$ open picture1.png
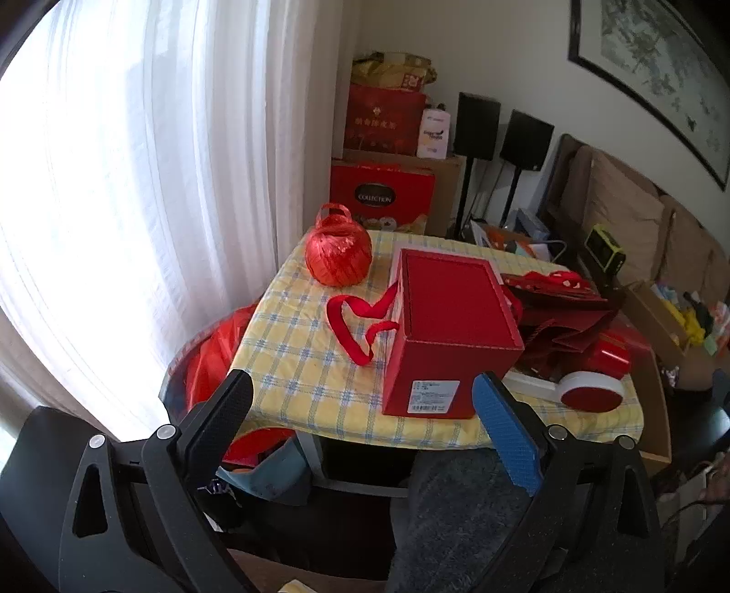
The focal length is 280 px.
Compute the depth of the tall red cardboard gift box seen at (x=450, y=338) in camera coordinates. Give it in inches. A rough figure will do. 8
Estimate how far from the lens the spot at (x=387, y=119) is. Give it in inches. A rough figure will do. 28
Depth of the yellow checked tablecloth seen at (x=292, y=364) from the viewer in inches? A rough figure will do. 12
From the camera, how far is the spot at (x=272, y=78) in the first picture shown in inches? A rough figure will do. 13
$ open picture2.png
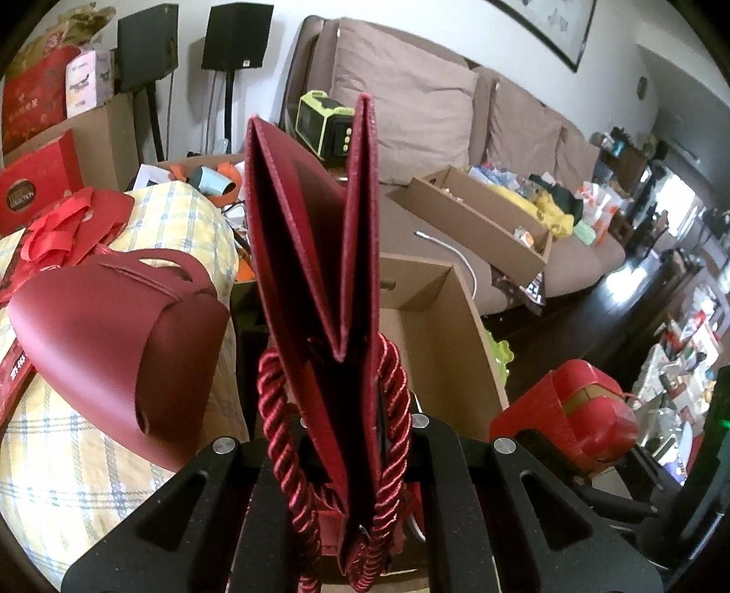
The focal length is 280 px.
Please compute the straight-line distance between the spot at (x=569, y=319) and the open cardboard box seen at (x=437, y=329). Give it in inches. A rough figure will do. 50
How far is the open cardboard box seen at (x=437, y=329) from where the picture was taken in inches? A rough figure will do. 17
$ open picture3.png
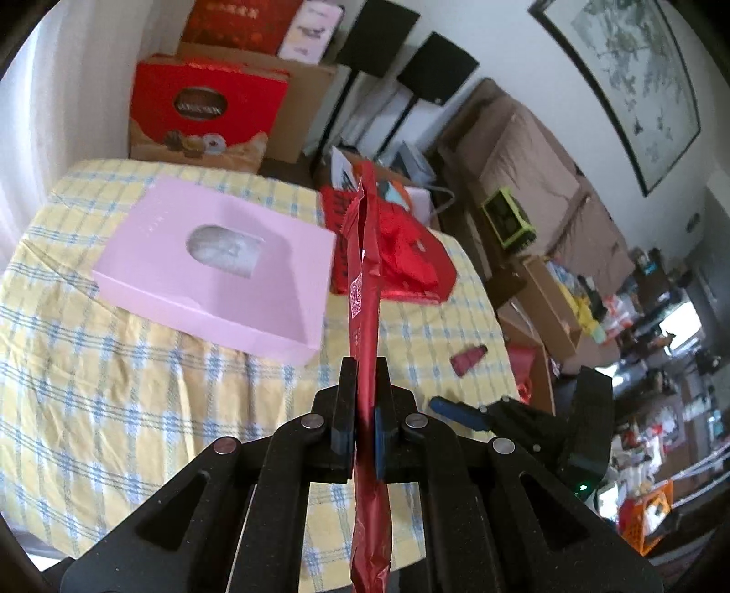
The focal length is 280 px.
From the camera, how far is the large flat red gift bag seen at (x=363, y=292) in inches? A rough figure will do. 4
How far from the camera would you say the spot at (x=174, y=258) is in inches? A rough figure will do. 6
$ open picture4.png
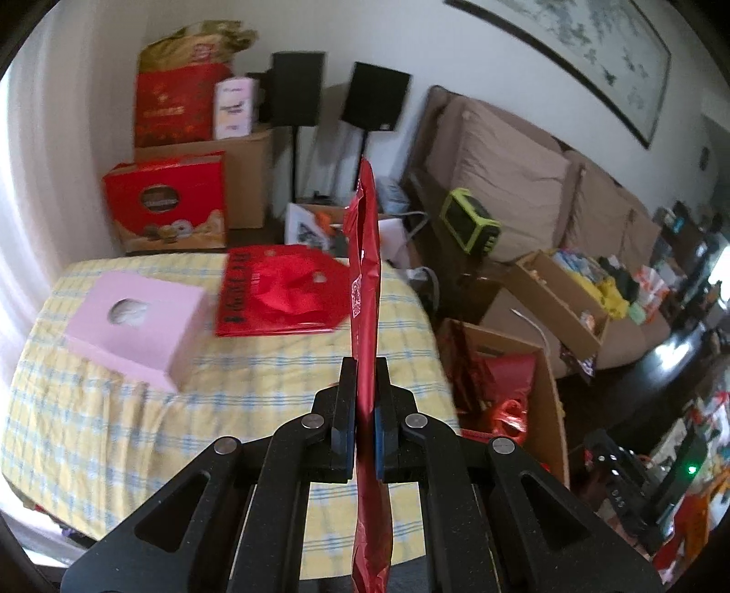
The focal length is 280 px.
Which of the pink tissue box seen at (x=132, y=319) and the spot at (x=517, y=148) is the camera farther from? spot at (x=517, y=148)
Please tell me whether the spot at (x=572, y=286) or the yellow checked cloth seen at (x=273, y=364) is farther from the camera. spot at (x=572, y=286)
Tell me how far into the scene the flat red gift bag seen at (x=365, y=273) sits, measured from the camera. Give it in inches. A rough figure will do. 4
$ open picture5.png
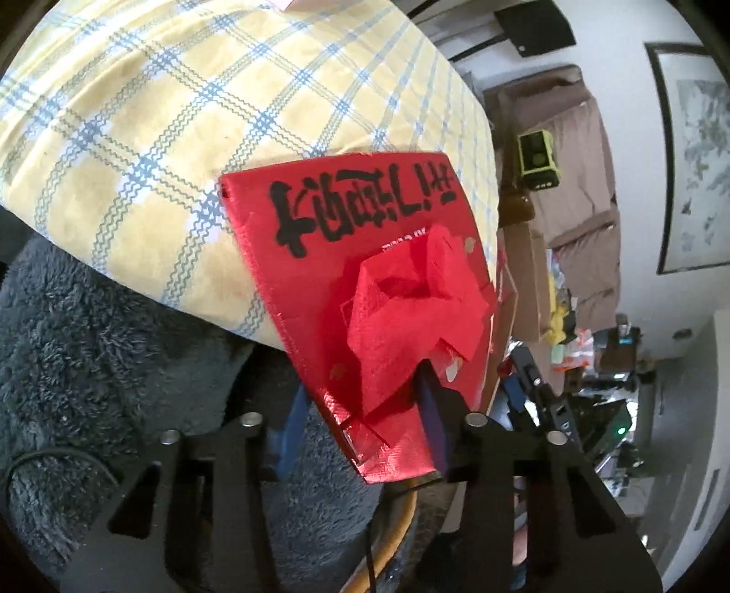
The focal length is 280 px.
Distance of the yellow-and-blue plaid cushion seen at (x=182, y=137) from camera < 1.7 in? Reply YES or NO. NO
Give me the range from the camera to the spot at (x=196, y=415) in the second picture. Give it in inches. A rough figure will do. 4
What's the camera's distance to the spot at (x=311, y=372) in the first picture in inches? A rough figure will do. 12
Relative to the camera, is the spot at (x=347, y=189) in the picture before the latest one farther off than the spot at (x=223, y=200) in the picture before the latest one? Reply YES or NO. YES
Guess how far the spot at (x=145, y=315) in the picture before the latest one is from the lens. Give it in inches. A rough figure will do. 9
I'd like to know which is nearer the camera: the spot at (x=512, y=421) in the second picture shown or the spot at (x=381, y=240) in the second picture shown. spot at (x=512, y=421) in the second picture shown
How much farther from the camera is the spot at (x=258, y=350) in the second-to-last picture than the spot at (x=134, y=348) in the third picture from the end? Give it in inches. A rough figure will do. 5
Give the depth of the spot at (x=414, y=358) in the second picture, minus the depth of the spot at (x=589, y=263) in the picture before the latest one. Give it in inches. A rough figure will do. -16
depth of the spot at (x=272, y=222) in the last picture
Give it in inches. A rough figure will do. 3
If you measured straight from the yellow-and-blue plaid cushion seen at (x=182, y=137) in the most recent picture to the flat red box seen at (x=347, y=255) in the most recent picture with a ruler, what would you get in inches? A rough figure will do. 3
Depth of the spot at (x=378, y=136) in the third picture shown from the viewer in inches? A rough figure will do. 38
